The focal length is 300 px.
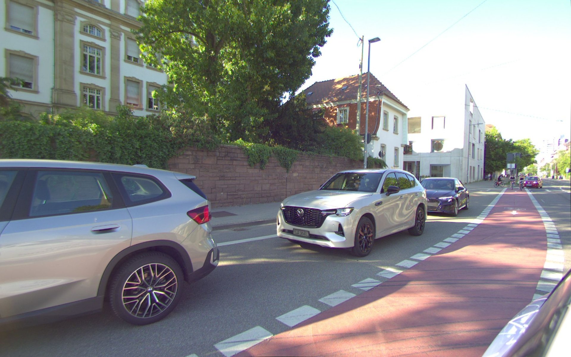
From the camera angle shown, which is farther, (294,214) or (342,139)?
(342,139)

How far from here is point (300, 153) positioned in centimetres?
1542

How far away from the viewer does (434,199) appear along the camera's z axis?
11.1 m

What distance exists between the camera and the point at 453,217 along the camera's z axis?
33.4 feet

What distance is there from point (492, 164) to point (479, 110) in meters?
19.9

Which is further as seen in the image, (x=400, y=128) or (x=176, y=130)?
(x=400, y=128)

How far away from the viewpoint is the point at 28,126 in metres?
7.78

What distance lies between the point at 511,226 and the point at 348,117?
19.8m

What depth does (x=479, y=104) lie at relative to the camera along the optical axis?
2038 inches

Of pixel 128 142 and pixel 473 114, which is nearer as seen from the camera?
pixel 128 142

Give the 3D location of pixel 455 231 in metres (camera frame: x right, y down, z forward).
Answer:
(4.64, 1.45, 7.87)

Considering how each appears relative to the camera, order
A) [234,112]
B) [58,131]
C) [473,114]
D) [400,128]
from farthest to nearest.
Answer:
[473,114]
[400,128]
[234,112]
[58,131]

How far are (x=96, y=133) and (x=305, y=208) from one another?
6.89m

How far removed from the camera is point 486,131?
203 ft

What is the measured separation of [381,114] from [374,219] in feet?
70.6

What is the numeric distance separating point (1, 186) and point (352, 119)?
26547mm

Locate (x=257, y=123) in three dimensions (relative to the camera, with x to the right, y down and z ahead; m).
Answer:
(-1.27, -2.64, 15.65)

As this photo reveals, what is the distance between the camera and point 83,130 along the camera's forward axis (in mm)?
8557

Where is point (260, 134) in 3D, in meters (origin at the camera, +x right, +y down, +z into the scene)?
(-1.28, -2.32, 17.38)

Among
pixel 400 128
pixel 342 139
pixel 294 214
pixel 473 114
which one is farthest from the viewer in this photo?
pixel 473 114

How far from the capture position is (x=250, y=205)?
476 inches

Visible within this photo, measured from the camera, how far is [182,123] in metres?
10.6

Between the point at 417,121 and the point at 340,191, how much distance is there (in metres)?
50.6
